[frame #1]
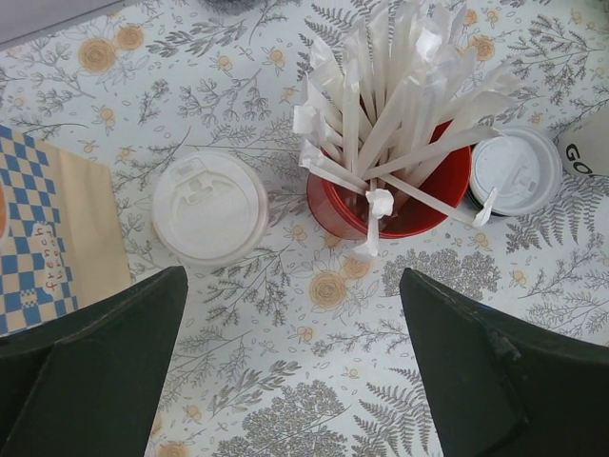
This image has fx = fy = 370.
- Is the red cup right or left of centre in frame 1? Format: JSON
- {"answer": "right"}
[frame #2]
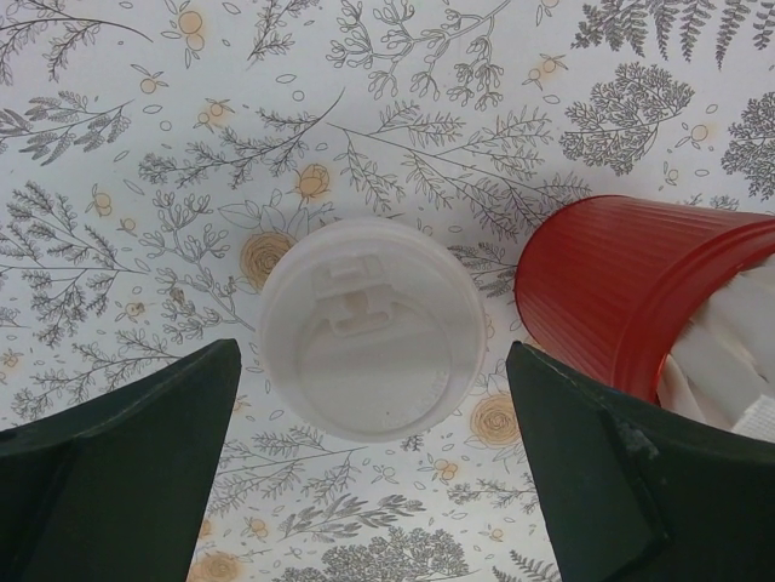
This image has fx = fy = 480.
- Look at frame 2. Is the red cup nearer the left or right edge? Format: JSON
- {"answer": "right"}
